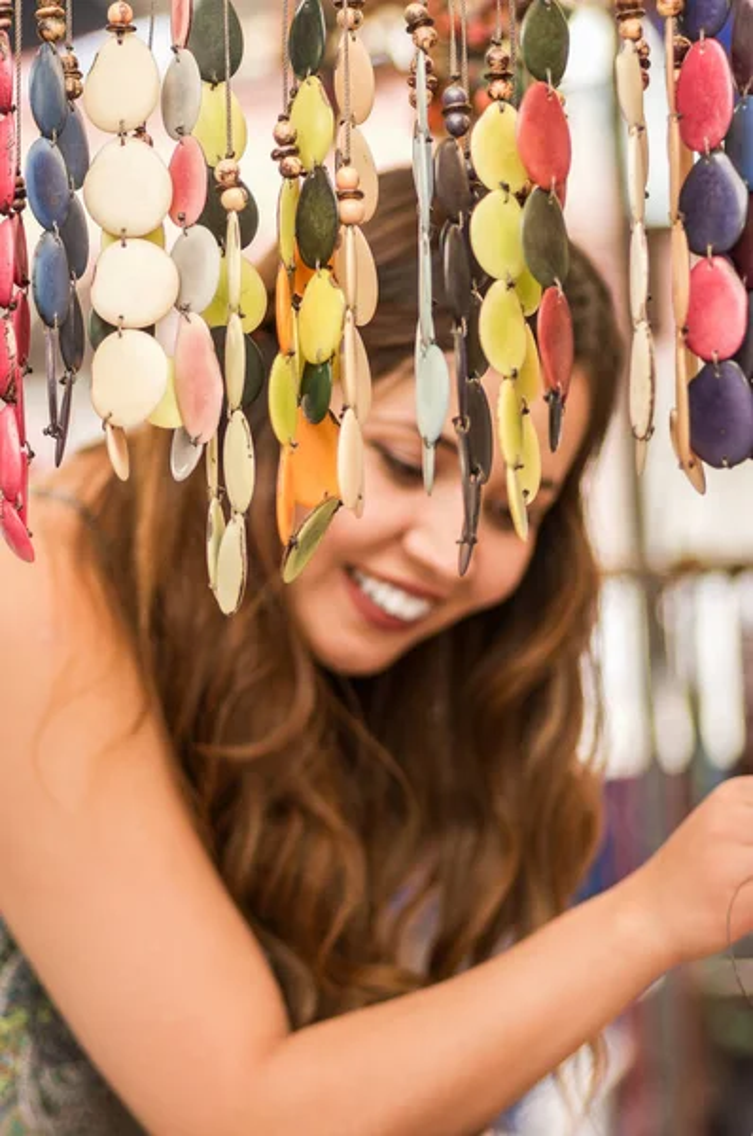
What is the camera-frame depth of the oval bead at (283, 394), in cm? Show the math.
Opposite edges: (283, 354), (283, 446)
Actual span across the line of sight: about 3.5 cm
Span in the image = 446 - 354 = 92 px
Focal length: about 2840 px
Distance from the camera = focal length * actual span / span in the image = 2840 * 3.5 / 92 = 108.0 cm
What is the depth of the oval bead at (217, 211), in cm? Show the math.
Opposite edges: (209, 168), (245, 247)
Actual span across the line of sight: about 3.5 cm
Span in the image = sqrt((245 - 209)^2 + (247 - 168)^2) = 87 px
Distance from the camera = focal length * actual span / span in the image = 2840 * 3.5 / 87 = 114.3 cm
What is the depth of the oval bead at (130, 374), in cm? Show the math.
Opposite edges: (128, 330), (128, 430)
Actual span across the line of sight: about 3.8 cm
Span in the image = 430 - 330 = 100 px
Distance from the camera = focal length * actual span / span in the image = 2840 * 3.8 / 100 = 107.9 cm
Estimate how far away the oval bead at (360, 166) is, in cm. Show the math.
Opposite edges: (342, 124), (374, 214)
Actual span across the line of sight: about 3.7 cm
Span in the image = sqrt((374 - 342)^2 + (214 - 124)^2) = 96 px
Distance from the camera = focal length * actual span / span in the image = 2840 * 3.7 / 96 = 109.5 cm
